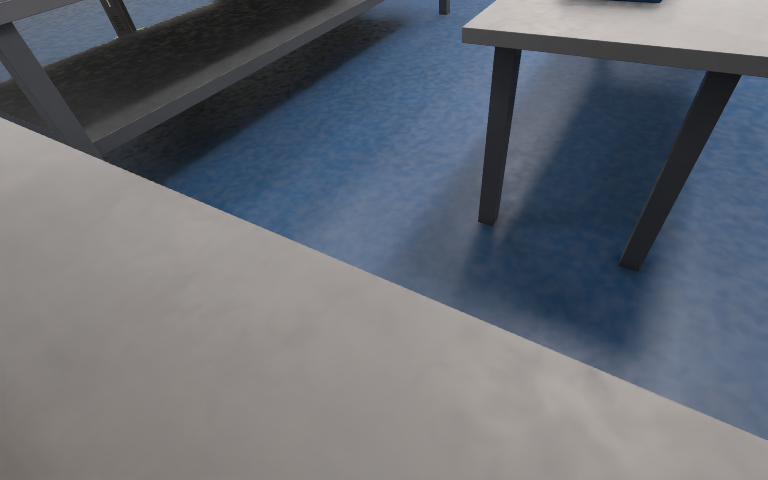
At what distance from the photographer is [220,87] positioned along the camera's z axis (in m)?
1.906

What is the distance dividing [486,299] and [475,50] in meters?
2.151

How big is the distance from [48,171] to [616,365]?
1.275 metres

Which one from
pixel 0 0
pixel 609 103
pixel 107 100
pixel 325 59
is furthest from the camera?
pixel 325 59

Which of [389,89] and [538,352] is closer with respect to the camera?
[538,352]

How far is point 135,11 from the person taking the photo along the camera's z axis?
14.712 ft

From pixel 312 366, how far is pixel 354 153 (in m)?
1.879

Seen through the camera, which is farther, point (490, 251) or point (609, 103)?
point (609, 103)

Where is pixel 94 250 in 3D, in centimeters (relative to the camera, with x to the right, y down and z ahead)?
(-20.1, 0.7, 28.3)

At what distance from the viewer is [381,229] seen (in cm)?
160.1

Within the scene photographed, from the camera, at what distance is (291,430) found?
182 millimetres

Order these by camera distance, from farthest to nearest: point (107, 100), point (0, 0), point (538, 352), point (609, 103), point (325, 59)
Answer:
point (325, 59)
point (609, 103)
point (107, 100)
point (0, 0)
point (538, 352)

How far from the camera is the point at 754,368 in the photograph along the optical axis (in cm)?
108.2

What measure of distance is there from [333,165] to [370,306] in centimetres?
178.7

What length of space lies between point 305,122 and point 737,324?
2.052 metres

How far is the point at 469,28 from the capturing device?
1063 mm

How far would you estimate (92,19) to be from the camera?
4.400 meters

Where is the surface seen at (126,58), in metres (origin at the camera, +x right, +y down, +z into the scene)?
(-1.385, -0.976, 2.186)

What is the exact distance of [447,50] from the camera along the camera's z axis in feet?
9.407

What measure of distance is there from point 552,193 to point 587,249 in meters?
0.324

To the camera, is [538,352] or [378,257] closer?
[538,352]

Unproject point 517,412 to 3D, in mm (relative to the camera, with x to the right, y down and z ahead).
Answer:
(59, 76, 179)

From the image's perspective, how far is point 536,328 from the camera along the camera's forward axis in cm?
122.6
